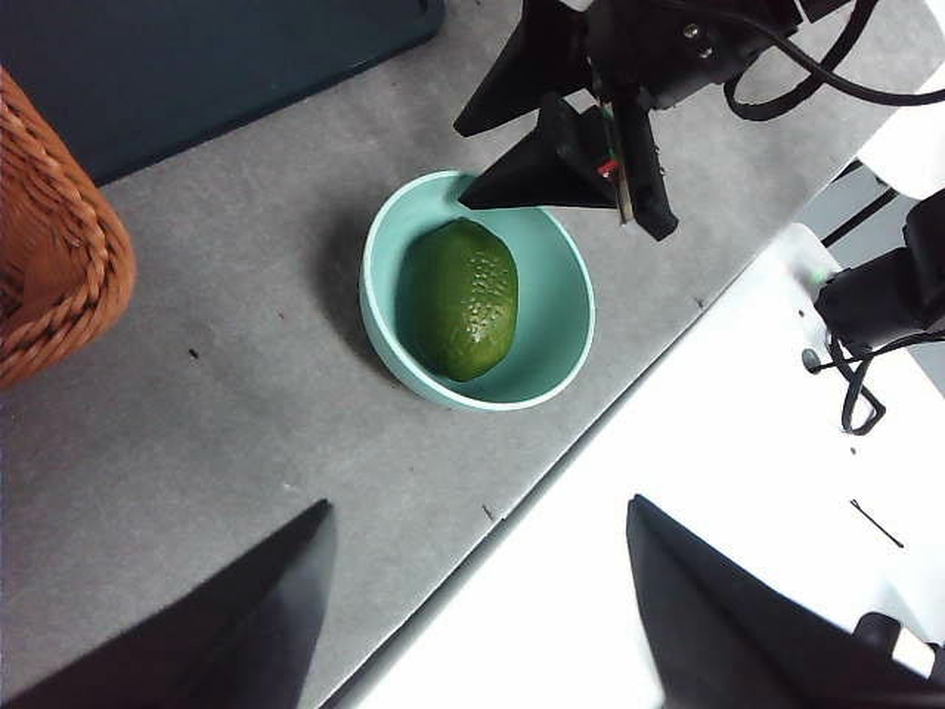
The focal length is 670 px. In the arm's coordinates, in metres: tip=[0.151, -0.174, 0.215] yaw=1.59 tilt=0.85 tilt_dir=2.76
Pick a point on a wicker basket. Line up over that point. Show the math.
Wicker basket: pixel (67, 257)
Where the gripper would land: (298, 592)
Error right in the image ≈ -0.103 m
Error up in the image ≈ 0.107 m
Image right, in the arm's axes = (cos(yaw), sin(yaw)) = (cos(1.59), sin(1.59)) = (-0.019, 1.000)
Image up, in the arm's axes = (-sin(yaw), cos(yaw)) = (-1.000, -0.019)
Move = error right × image right + error up × image up = -0.103 × (-0.019, 1.000) + 0.107 × (-1.000, -0.019) = (-0.105, -0.105) m
Target = tip + move = (0.151, -0.174) + (-0.105, -0.105) = (0.046, -0.279) m
Distance to move = √((-0.105)² + (-0.105)²) = 0.148 m
Lined up to begin with (within 0.02 m)? 0.148 ≥ 0.02, so no
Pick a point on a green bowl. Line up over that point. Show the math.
Green bowl: pixel (550, 350)
Where the gripper would land: (298, 592)
Error right in the image ≈ 0.107 m
Error up in the image ≈ 0.117 m
Image right, in the arm's axes = (cos(yaw), sin(yaw)) = (cos(1.59), sin(1.59)) = (-0.019, 1.000)
Image up, in the arm's axes = (-sin(yaw), cos(yaw)) = (-1.000, -0.019)
Move = error right × image right + error up × image up = 0.107 × (-0.019, 1.000) + 0.117 × (-1.000, -0.019) = (-0.119, 0.105) m
Target = tip + move = (0.151, -0.174) + (-0.119, 0.105) = (0.032, -0.069) m
Distance to move = √((-0.119)² + 0.105²) = 0.159 m
Lined up to begin with (within 0.02 m)? 0.159 ≥ 0.02, so no
